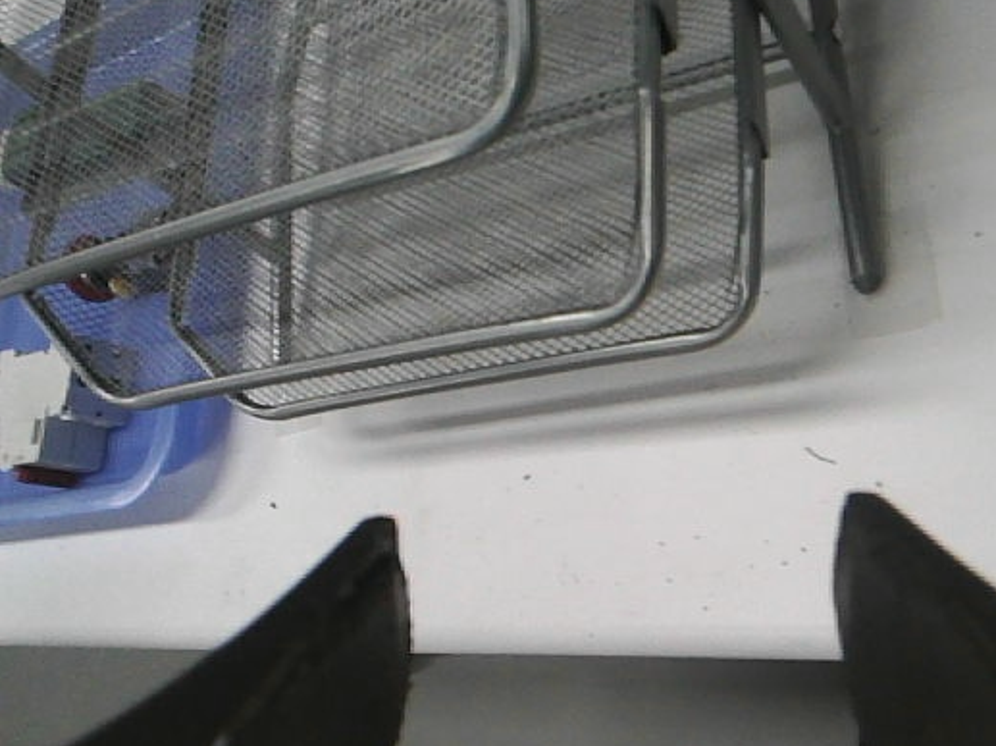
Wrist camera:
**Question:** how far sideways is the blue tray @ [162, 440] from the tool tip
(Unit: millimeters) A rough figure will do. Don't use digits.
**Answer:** Left by two hundred eighteen millimetres.

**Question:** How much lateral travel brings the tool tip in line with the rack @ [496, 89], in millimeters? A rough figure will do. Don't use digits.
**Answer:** Left by twenty-eight millimetres.

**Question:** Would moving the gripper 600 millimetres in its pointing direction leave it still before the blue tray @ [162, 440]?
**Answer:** Nope.

